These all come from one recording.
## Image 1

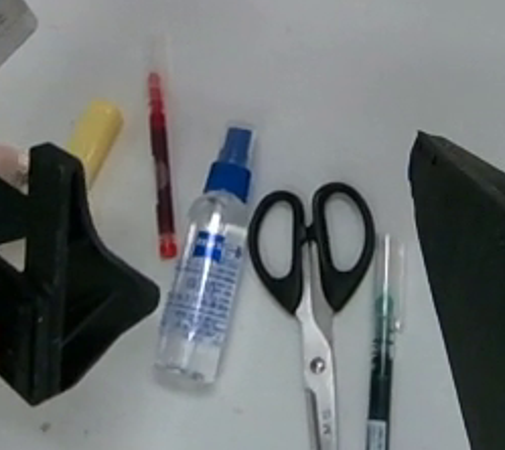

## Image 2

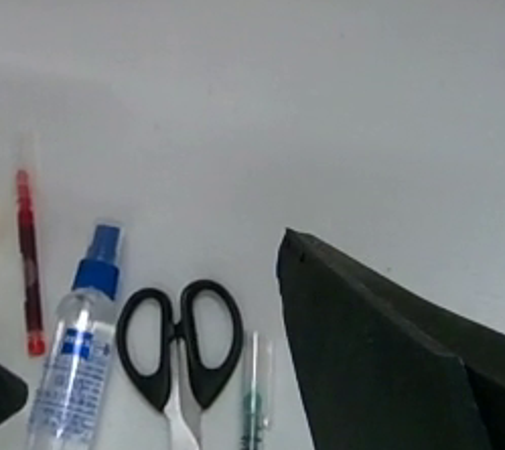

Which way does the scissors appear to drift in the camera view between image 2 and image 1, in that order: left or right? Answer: right
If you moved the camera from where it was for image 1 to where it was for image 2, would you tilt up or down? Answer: up
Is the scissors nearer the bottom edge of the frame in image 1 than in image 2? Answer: no
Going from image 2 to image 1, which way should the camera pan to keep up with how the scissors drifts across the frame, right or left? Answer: right
